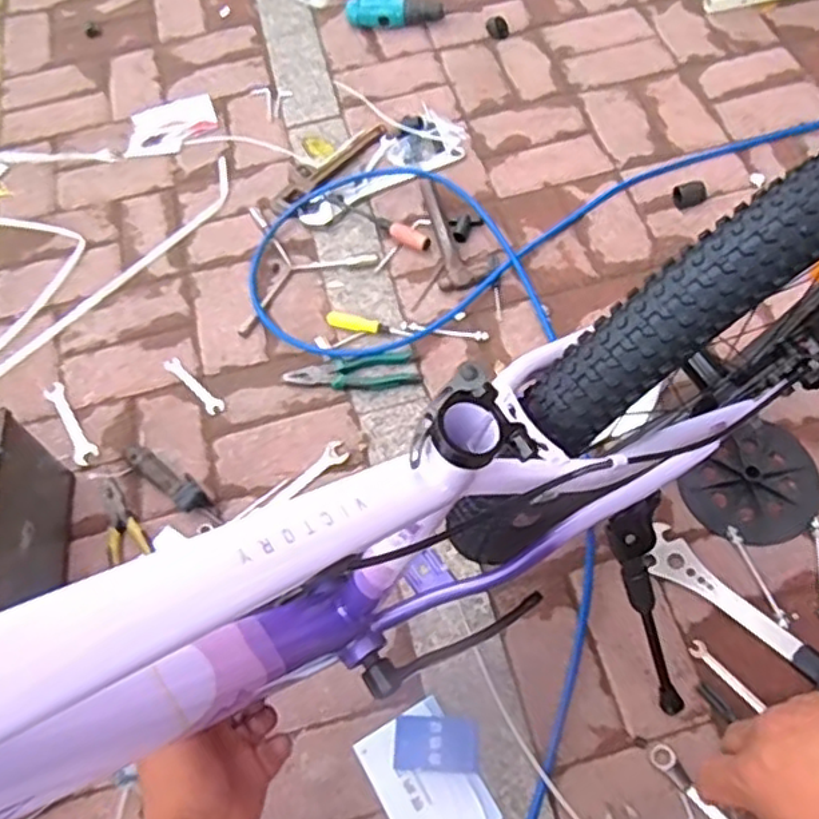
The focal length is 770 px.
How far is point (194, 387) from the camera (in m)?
1.074
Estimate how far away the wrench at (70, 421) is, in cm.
105.7
